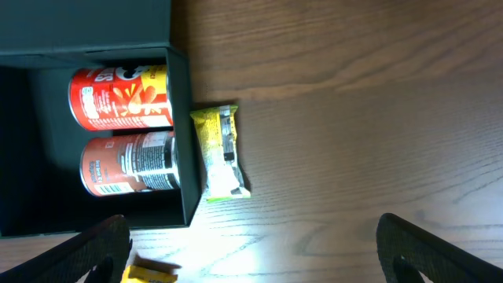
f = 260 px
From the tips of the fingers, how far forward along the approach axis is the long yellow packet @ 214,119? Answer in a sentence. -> Ignoring sideways offset, the long yellow packet @ 214,119 is ahead of the fingertips along the tool axis by 21.5 cm.
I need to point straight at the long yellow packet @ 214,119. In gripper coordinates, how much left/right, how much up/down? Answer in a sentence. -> Aligning the claw with the long yellow packet @ 214,119 in gripper coordinates takes 4.3 cm left and 3.2 cm down.
